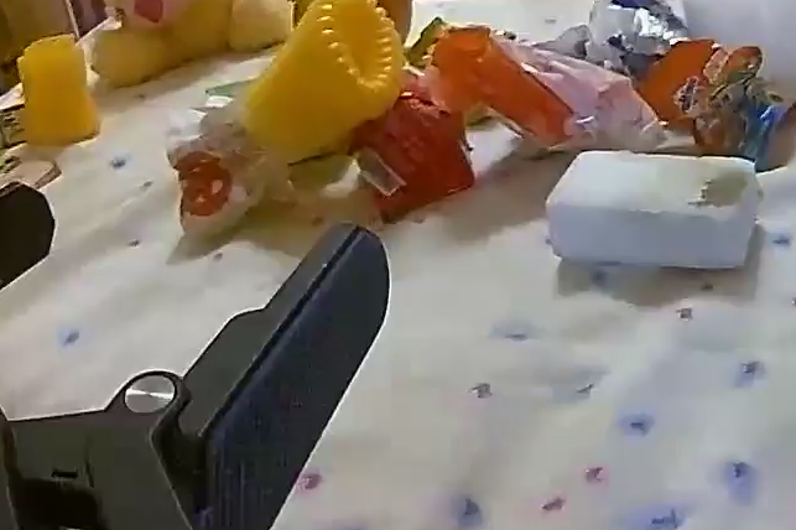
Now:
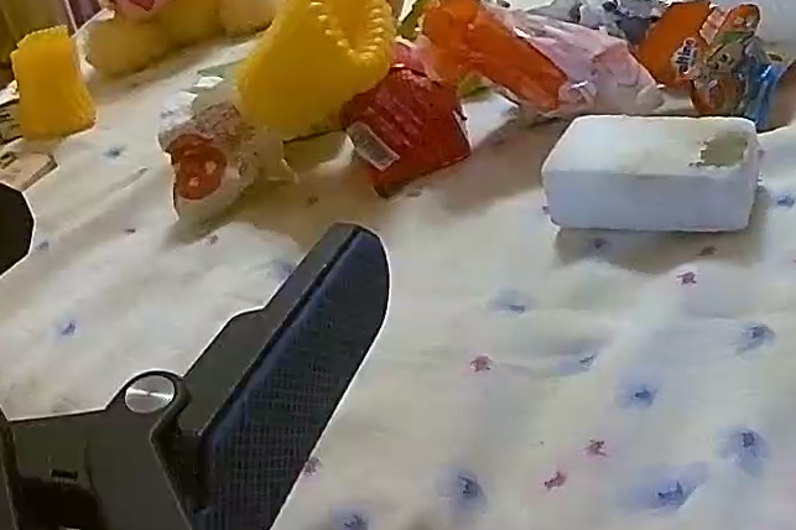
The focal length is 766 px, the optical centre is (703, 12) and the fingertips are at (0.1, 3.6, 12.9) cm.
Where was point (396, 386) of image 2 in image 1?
[398, 408]
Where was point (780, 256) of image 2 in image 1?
[776, 295]
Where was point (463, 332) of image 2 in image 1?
[465, 358]
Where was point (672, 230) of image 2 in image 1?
[672, 266]
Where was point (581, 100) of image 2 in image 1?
[585, 136]
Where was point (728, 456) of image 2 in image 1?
[721, 485]
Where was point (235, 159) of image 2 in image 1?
[242, 178]
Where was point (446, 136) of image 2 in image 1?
[451, 165]
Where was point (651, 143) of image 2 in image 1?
[654, 180]
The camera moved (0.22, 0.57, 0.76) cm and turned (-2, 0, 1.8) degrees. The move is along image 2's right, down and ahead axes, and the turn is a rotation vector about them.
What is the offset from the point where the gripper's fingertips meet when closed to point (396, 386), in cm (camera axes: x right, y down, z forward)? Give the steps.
Match in image 1: (398, 408)
Lens distortion: large, but it has little effect on this depth
Without the rotation = (398, 408) rotated by (2, 0, -1.8) degrees = (415, 384)
Parallax in x = 415 - 396 = 19 px
Pixels from centre = 415 - 703 = -288 px
Depth = (focal length * move right - pixels from centre * move ahead) / parallax = (766 * 0.22 - (-288) * 0.76) / 19 = (168.52 - (-218.88)) / 19 = 387.4 / 19 = 20.4 cm
Right of the camera ~ -9.5 cm
Down from the camera ~ 11.6 cm
Offset = (right, down, depth) - fingertips = (-9.5, 11.6, 20.4) - (0.1, 3.6, 12.9) = (-9.6, 8.0, 7.5) cm
Between the fingers? no
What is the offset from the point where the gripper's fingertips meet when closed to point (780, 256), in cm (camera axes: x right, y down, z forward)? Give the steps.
Match in image 1: (776, 295)
Lens distortion: small
Without the rotation = (776, 295) rotated by (2, 0, -1.8) degrees = (783, 263)
Parallax in y = 263 - 256 = 7 px, too small to triangulate
Estimated depth ~ 24.5 cm
Right of the camera ~ 2.6 cm
Down from the camera ~ 8.1 cm
Offset = (right, down, depth) - fingertips = (2.6, 8.1, 24.5) - (0.1, 3.6, 12.9) = (2.5, 4.5, 11.6) cm
Between the fingers? no
